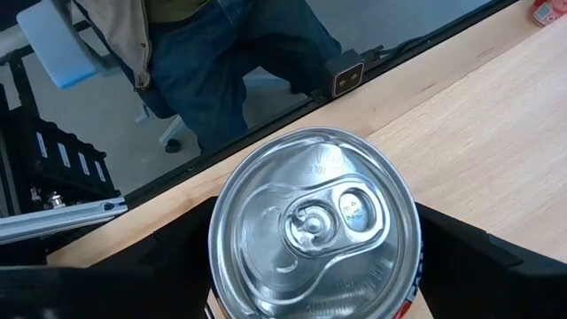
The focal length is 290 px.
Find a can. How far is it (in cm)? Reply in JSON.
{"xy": [315, 256], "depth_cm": 6.8}
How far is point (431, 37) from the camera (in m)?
0.424
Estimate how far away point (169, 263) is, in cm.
6.4
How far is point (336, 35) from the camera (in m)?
1.482
